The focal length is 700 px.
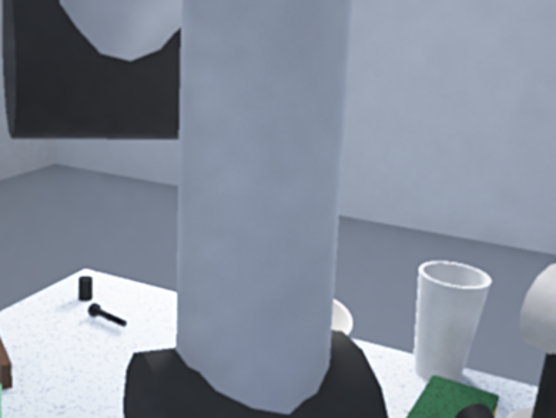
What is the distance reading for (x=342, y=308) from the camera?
2.266 ft

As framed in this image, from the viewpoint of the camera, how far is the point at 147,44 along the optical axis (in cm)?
35.9

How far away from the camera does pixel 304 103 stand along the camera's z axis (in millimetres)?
262

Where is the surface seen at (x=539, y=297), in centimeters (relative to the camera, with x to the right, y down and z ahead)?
(18.8, 6.3, 51.0)

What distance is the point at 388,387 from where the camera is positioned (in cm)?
65.1

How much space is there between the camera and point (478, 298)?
0.637m

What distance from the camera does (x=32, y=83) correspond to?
34.5cm

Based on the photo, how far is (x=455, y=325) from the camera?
0.642m

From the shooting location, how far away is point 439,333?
648mm

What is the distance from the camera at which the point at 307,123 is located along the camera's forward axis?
0.867 ft
